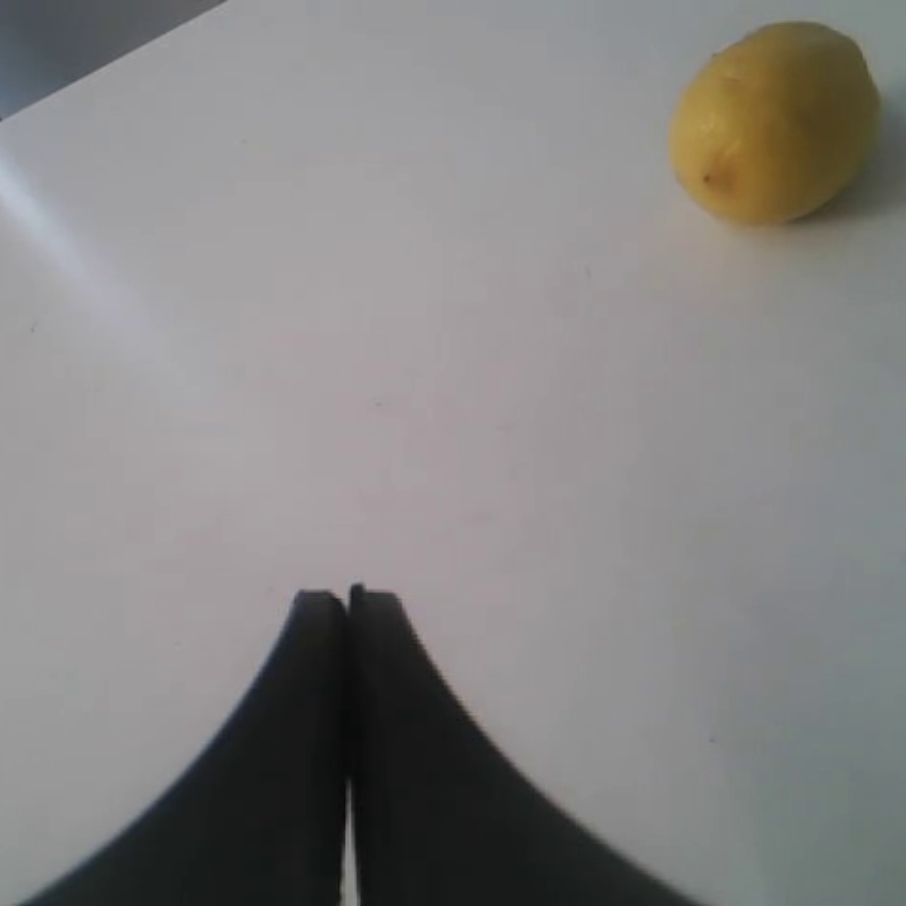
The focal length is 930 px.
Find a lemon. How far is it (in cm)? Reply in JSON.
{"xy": [774, 123], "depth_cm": 26.7}
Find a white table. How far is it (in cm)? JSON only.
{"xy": [301, 378], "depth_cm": 36.1}
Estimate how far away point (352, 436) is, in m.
0.325
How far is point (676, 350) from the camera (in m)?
0.287
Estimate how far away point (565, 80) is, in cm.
41.6
